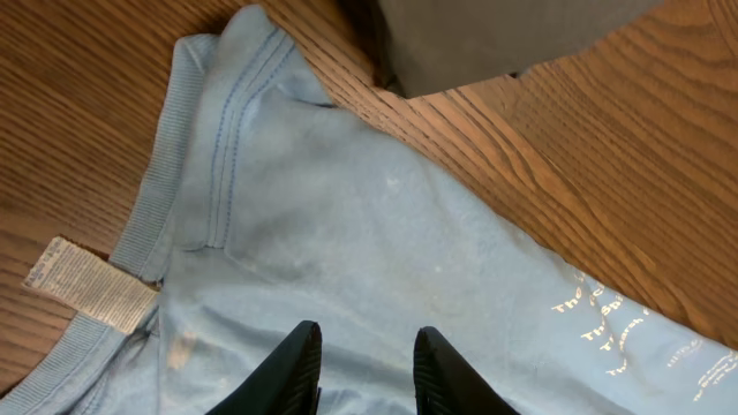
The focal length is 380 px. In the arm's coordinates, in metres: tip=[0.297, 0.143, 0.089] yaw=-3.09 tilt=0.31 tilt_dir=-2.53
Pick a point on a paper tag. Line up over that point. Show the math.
Paper tag: at (70, 274)
Going straight down, the gripper lands at: (318, 222)
Error right in the picture ≈ -0.110 m
Error up in the picture ≈ -0.017 m
Picture right, in the arm's axes = (cos(yaw), sin(yaw)) = (cos(-3.09), sin(-3.09)) = (-0.999, -0.052)
Picture up, in the arm's axes = (-sin(yaw), cos(yaw)) = (0.052, -0.999)
Move = error right × picture right + error up × picture up = -0.110 × (-0.999, -0.052) + (-0.017) × (0.052, -0.999) = (0.109, 0.023) m
Goal = tip + move = (0.297, 0.143) + (0.109, 0.023) = (0.406, 0.166) m
Distance to move = √(0.109² + 0.023²) = 0.111 m
Lined up before moving (within 0.02 m)? 0.111 ≥ 0.02, so no
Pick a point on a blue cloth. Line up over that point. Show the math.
Blue cloth: at (301, 224)
Going straight down, the gripper lands at: (318, 222)
Error right in the picture ≈ -0.008 m
Error up in the picture ≈ -0.001 m
Picture right, in the arm's axes = (cos(yaw), sin(yaw)) = (cos(-3.09), sin(-3.09)) = (-0.999, -0.052)
Picture up, in the arm's axes = (-sin(yaw), cos(yaw)) = (0.052, -0.999)
Move = error right × picture right + error up × picture up = -0.008 × (-0.999, -0.052) + (-0.001) × (0.052, -0.999) = (0.008, 0.001) m
Goal = tip + move = (0.297, 0.143) + (0.008, 0.001) = (0.305, 0.144) m
Distance to move = √(0.008² + 0.001²) = 0.008 m
Lined up before moving (within 0.02 m)? 0.008 < 0.02, so yes
